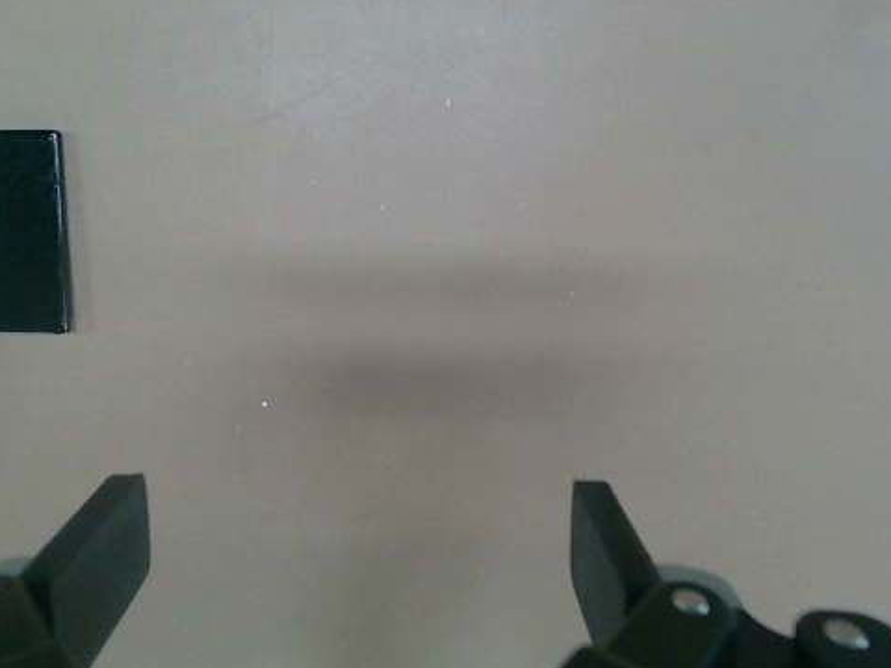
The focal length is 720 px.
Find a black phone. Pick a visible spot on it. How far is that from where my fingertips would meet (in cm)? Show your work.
Where the fingertips would meet: at (367, 496), depth: about 16.4 cm
Black phone: at (12, 166), depth: about 54.4 cm
Ahead = object depth - fingertip depth = 54.4 - 16.4 = 38.0 cm
Right of the fingertips: about -29.6 cm
Down from the fingertips: about -11.2 cm
Straight-line distance = sqrt(ahead^2 + right^2 + down^2) = sqrt(38.0^2 + (-29.6)^2 + (-11.2)^2) = 49.5 cm
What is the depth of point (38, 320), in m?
0.56
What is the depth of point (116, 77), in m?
0.54
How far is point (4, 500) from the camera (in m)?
0.58
